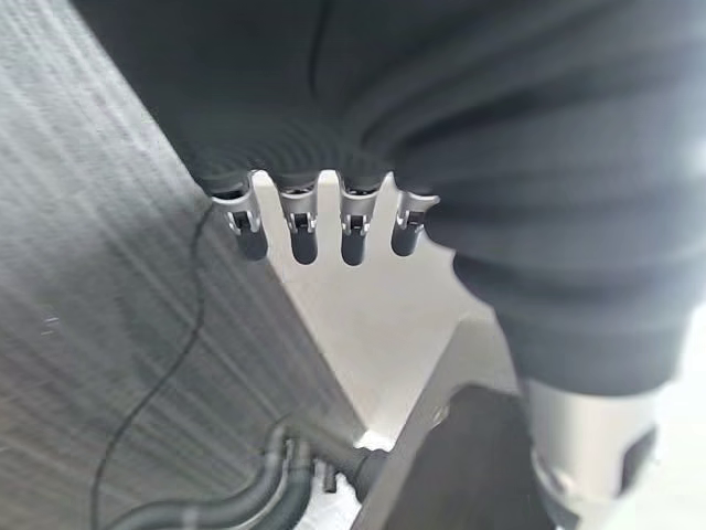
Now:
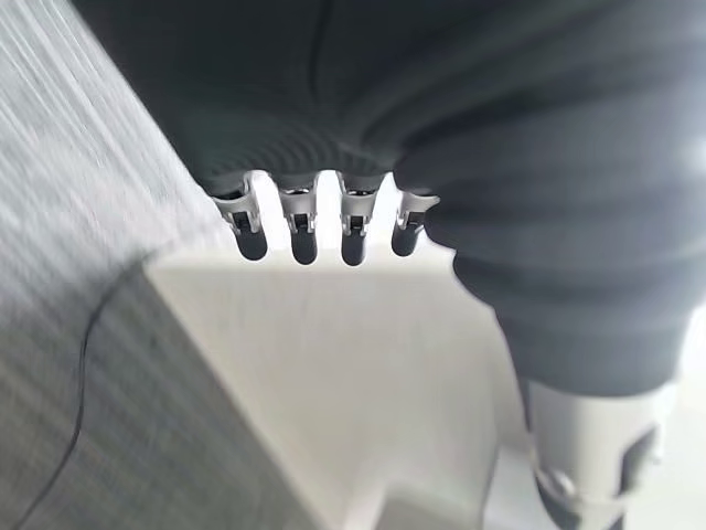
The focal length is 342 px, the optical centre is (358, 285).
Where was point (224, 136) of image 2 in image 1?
on the gripper
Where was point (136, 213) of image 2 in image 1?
hidden
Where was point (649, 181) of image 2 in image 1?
on the gripper
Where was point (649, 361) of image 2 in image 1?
on the gripper
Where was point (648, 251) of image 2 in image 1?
on the gripper
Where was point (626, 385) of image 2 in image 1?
on the gripper
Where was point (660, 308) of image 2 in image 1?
on the gripper
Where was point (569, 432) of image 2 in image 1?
on the gripper
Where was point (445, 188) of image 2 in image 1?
on the gripper
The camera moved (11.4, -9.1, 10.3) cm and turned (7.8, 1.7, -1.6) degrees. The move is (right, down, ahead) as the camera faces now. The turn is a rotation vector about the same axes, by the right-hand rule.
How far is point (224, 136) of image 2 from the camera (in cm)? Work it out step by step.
In image 1: it moves with the camera, so can't triangulate
Depth ~ 8.5 cm
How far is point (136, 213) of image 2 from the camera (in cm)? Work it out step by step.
In image 1: hidden, so can't triangulate
Depth ~ 61.8 cm
